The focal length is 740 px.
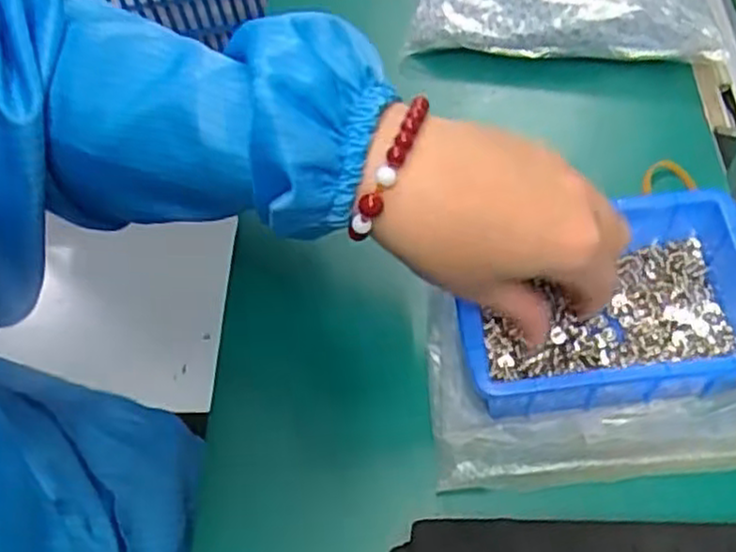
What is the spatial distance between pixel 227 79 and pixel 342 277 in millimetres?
177

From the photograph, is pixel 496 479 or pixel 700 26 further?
pixel 700 26

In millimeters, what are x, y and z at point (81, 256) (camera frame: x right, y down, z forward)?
(-477, -34, 1262)

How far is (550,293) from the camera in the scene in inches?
15.64

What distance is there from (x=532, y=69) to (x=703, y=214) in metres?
0.174

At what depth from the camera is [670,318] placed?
0.382m

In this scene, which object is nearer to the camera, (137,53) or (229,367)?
(137,53)

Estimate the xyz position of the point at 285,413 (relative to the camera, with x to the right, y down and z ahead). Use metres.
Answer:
(-0.050, 0.084, 0.461)

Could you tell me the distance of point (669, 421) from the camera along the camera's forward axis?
0.367 meters

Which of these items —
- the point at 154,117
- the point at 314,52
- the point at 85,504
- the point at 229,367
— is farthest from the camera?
the point at 229,367

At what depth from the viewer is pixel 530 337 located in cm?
38.8

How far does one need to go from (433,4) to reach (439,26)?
2.3 cm

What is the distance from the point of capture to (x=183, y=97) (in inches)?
12.01

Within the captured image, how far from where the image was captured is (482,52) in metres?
0.499

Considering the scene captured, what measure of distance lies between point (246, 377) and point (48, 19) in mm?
227

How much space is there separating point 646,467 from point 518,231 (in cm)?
14.1

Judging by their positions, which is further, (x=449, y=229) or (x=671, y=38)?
(x=671, y=38)

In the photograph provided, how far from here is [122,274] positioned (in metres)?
1.265

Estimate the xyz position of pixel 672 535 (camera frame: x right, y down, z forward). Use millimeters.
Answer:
(131, 112, 317)

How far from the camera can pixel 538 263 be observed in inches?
11.95

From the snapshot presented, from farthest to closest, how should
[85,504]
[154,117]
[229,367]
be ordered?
1. [229,367]
2. [85,504]
3. [154,117]

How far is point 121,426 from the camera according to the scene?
426mm

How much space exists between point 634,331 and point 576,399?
0.164 ft
